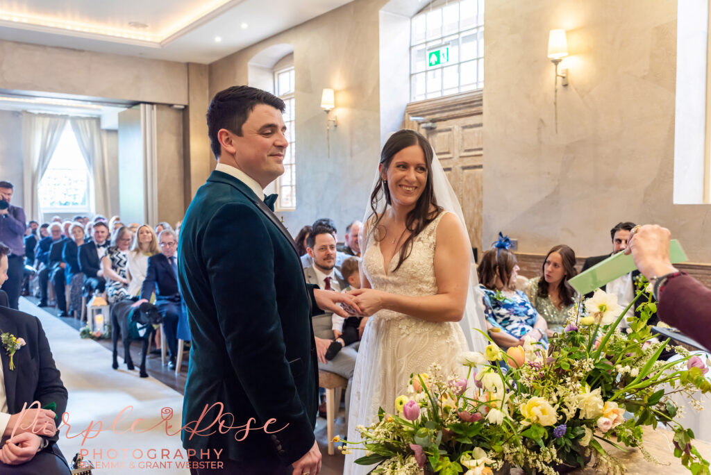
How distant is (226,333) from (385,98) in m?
6.66

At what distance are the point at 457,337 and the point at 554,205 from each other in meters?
3.80

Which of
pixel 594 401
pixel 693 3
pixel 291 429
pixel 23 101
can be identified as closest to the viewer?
pixel 594 401

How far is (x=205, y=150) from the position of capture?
37.5 feet

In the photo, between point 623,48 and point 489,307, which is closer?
point 489,307

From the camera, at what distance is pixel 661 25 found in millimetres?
4730

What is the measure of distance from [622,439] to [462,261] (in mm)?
973

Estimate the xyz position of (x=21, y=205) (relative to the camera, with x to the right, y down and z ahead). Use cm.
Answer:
(-867, -82, 1484)

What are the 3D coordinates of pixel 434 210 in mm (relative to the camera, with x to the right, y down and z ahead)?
(300, -102, 2178)

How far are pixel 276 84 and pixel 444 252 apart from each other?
899 cm

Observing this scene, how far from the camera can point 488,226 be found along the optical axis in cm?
624

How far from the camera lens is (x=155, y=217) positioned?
1132cm

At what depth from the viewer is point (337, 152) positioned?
8352 mm

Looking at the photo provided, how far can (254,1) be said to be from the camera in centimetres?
809

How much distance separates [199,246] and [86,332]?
21.2ft

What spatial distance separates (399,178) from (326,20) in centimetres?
709

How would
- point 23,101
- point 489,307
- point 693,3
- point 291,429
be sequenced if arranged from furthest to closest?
point 23,101, point 693,3, point 489,307, point 291,429

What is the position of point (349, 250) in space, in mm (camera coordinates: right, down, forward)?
(-65, 141, 6258)

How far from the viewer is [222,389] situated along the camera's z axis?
4.75 ft

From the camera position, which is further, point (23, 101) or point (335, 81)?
point (23, 101)

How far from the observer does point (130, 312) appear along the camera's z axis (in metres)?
5.61

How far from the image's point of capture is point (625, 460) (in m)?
1.26

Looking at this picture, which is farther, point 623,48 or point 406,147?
point 623,48
